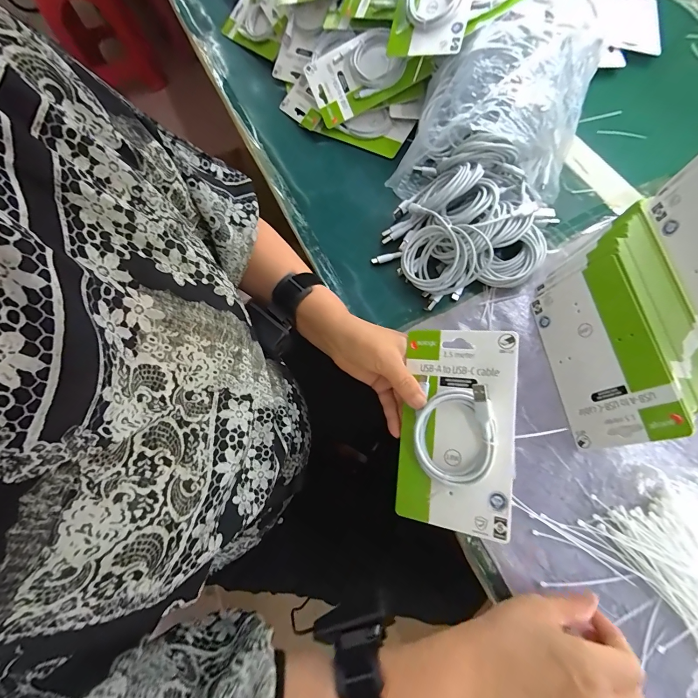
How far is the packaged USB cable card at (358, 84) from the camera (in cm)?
52.2
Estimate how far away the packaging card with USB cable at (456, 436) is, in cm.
31.5
